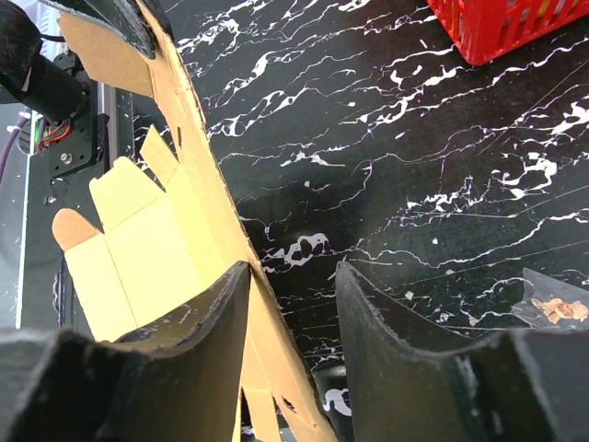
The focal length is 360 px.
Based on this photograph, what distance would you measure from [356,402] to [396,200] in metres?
0.236

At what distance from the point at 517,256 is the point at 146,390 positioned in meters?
0.290

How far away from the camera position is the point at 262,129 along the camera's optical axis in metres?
0.377

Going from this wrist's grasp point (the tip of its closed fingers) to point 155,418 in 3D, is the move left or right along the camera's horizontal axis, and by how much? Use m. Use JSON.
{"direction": "left", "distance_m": 0.020}

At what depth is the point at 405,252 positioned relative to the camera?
0.979ft

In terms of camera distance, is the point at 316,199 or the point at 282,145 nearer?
the point at 316,199

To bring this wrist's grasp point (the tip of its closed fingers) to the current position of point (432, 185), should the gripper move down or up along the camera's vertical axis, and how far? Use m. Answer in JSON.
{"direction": "up", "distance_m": 0.053}

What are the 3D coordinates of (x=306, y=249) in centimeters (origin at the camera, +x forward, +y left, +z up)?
(32.6, -0.8, -2.2)

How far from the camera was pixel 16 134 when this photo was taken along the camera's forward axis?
50.1cm

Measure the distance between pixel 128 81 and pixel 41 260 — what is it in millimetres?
300

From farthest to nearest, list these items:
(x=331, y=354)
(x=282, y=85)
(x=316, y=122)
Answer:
1. (x=282, y=85)
2. (x=316, y=122)
3. (x=331, y=354)

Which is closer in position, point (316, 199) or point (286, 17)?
point (316, 199)

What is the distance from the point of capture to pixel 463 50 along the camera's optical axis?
0.307 meters

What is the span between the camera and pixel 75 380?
0.117 ft

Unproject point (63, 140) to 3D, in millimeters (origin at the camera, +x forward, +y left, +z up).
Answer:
(458, 301, 108)

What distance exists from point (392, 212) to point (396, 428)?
0.842ft

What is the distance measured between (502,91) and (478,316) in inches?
7.58

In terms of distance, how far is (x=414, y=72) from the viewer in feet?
1.115

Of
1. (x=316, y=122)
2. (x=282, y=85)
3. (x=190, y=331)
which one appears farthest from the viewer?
(x=282, y=85)

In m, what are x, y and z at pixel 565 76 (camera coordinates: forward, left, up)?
(0.295, -0.222, 0.123)

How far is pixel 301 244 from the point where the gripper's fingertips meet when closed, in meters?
0.180

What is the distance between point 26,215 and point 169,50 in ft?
1.410

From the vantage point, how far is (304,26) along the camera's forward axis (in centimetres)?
39.7

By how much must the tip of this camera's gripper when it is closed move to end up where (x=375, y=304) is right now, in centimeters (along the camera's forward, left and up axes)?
(-5.2, -2.3, -0.2)

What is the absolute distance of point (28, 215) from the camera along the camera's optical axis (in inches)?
17.71

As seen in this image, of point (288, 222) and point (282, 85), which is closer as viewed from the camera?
point (288, 222)

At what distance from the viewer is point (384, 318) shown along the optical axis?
8.7cm
